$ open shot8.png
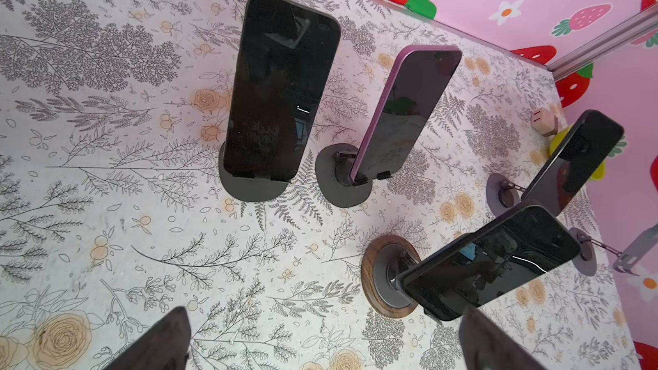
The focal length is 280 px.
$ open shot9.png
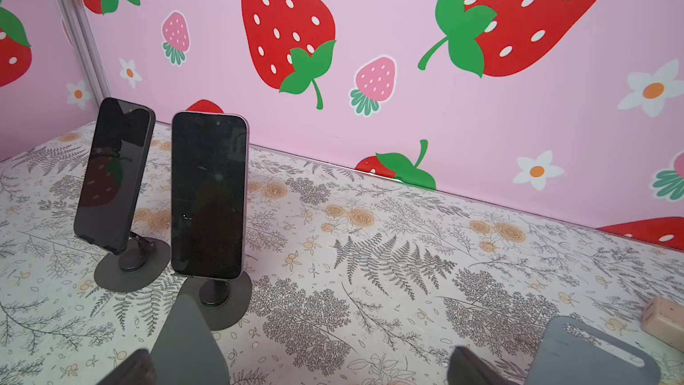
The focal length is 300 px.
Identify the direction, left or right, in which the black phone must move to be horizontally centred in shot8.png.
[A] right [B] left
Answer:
B
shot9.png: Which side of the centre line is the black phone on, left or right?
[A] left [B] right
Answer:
A
